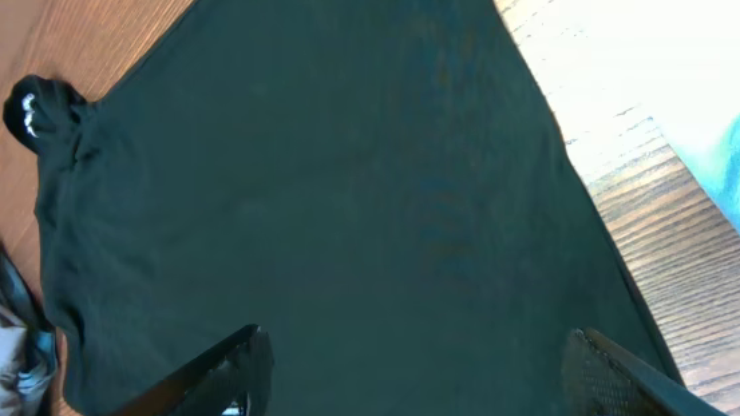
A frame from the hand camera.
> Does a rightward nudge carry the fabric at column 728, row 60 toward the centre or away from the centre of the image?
Away from the centre.
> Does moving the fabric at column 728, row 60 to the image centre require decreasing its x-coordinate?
Yes.
